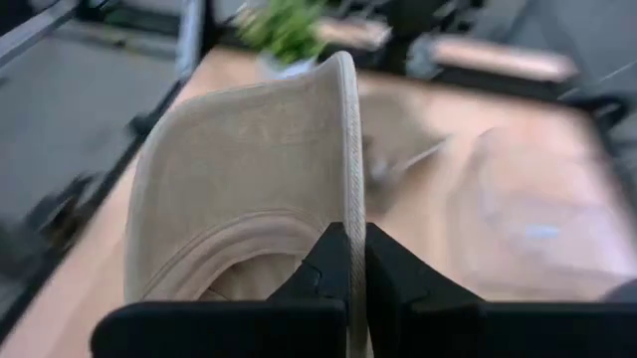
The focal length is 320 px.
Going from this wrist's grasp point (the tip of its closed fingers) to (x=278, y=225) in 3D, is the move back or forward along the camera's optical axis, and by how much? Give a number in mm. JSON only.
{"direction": "forward", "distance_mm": 52}

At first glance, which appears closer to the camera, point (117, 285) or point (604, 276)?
point (117, 285)

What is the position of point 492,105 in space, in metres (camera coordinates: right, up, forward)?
(0.322, 0.141, 0.597)

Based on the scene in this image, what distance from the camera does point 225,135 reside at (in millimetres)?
170

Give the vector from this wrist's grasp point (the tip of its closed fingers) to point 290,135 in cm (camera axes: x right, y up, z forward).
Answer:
(-2.5, 4.1, 5.1)

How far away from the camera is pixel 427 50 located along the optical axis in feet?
2.089

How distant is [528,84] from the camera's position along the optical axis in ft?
2.052

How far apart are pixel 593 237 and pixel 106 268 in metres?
0.623

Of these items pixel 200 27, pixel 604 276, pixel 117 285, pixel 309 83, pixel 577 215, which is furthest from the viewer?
pixel 200 27

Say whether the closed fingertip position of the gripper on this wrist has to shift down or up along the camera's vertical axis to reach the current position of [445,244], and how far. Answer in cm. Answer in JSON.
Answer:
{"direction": "down", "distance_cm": 6.3}

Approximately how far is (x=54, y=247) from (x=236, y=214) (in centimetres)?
30.9

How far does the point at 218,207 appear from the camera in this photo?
0.170 m

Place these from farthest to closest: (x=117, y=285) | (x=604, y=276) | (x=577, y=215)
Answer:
(x=577, y=215) → (x=604, y=276) → (x=117, y=285)

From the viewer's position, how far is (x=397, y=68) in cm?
62.1

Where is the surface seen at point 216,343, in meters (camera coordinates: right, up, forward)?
(-0.011, -0.018, 0.035)

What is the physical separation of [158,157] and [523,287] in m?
0.421

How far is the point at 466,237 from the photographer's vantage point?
1.386 feet

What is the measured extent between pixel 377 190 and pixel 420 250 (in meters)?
0.092

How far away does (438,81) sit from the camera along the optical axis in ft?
2.022

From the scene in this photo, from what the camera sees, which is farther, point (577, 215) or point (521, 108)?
point (521, 108)

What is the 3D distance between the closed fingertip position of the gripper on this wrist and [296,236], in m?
0.054

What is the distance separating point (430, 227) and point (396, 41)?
350mm

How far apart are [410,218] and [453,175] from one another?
0.369ft

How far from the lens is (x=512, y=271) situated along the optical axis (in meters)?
0.399

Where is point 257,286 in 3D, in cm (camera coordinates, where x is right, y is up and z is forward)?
(-3.2, -5.5, 16.7)

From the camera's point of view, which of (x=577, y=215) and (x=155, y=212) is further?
(x=577, y=215)

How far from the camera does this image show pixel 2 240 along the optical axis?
0.350m
